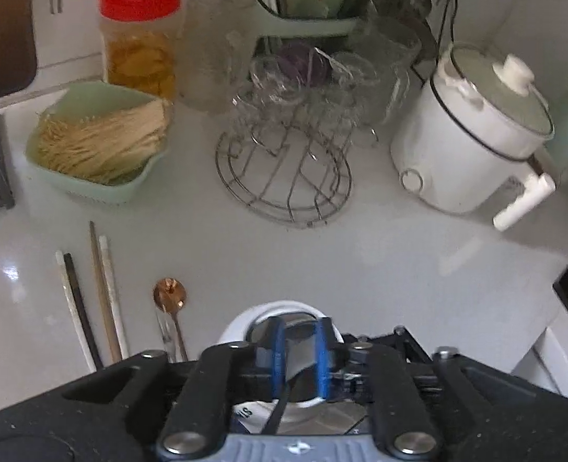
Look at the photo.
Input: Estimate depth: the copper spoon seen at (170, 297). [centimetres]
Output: About 33.7 cm.
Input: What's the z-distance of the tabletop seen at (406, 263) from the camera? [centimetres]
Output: About 44.8 cm.
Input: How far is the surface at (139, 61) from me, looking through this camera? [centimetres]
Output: About 38.3 cm.
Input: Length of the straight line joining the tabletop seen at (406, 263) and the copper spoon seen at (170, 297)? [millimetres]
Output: About 271 mm.
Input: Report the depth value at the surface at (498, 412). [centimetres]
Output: About 6.4 cm.
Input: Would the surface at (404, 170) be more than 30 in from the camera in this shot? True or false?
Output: False.
